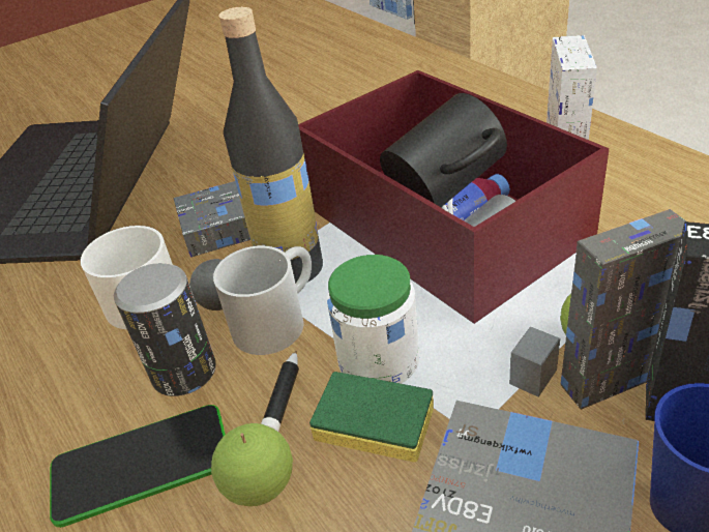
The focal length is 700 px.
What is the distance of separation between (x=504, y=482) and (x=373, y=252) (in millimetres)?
350

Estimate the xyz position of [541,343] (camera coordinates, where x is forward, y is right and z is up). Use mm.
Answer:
(628, 170, -70)

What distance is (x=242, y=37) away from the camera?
633mm

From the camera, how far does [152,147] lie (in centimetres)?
106.1

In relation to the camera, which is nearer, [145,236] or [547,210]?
[547,210]

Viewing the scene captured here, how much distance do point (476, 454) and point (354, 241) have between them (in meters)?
0.35

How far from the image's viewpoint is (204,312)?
780 mm

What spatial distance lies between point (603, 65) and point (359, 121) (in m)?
2.14

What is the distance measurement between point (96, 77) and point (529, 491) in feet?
3.71

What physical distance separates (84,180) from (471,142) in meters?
0.58

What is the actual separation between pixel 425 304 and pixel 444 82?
0.31 m

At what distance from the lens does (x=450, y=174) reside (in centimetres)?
71.4

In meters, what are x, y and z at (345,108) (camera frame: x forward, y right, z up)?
(0.865, -0.011, 0.196)

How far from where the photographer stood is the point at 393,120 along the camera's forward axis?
92.7 centimetres

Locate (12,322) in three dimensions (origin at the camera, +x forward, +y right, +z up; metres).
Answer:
(0.803, -0.389, -0.064)

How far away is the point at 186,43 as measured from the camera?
4.604 ft

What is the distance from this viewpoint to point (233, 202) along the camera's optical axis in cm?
87.8

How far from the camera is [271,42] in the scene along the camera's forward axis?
136.1 centimetres

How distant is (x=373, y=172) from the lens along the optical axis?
740mm
